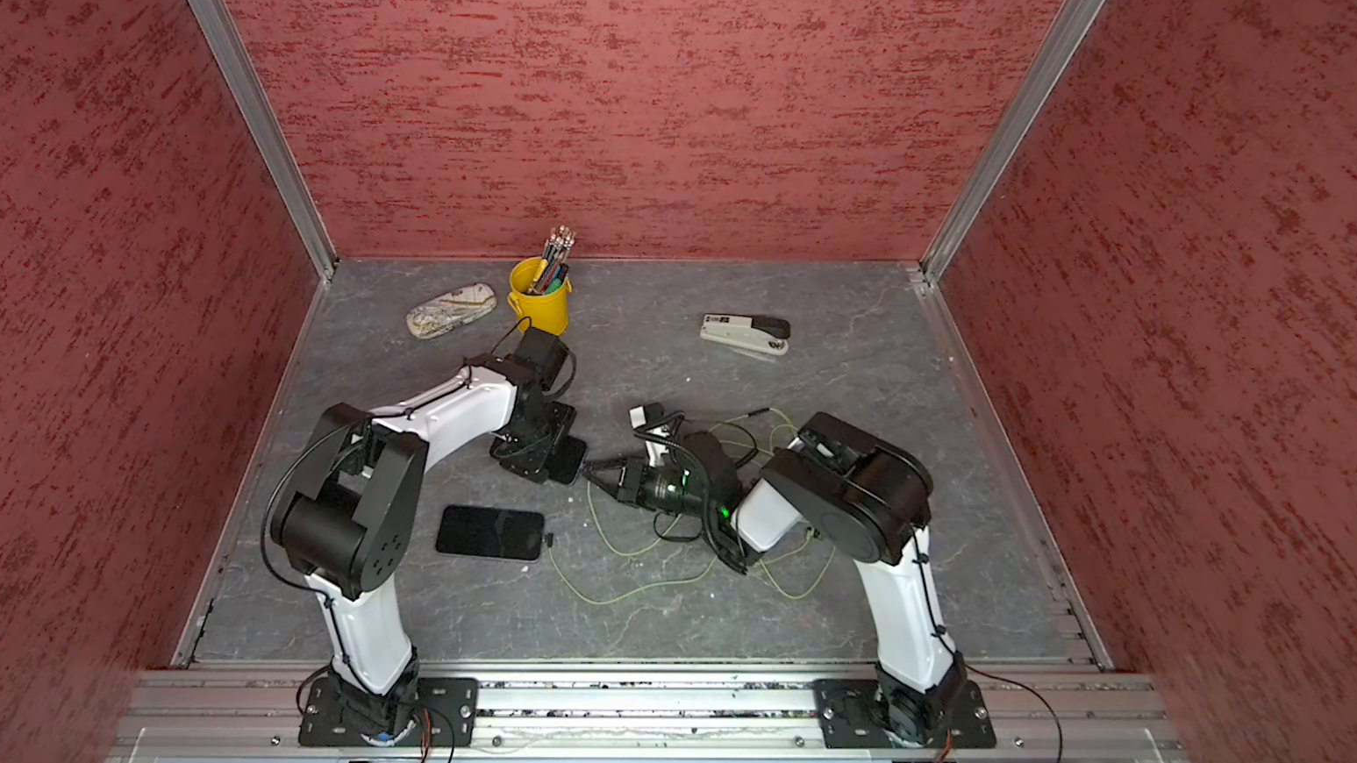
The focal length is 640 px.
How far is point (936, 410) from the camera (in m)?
1.035
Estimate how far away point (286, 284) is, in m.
1.133
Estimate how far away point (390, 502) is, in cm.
48.9
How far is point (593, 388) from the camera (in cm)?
106.7
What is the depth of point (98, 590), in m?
0.708
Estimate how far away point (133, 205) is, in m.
0.759
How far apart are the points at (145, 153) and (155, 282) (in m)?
0.159
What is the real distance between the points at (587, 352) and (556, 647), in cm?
47.5
